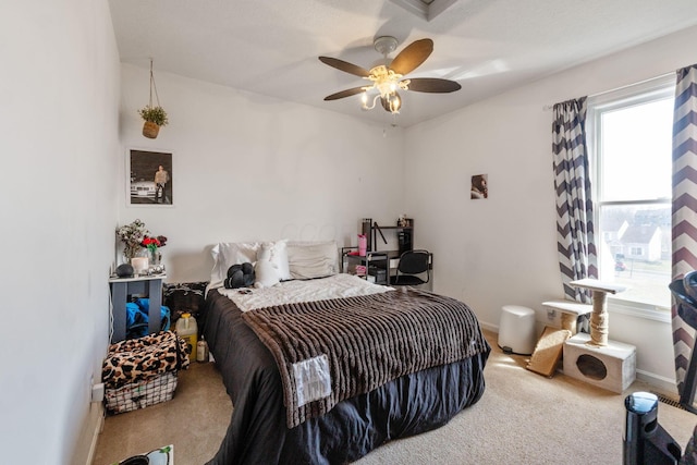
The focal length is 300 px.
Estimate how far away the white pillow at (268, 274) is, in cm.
291.8
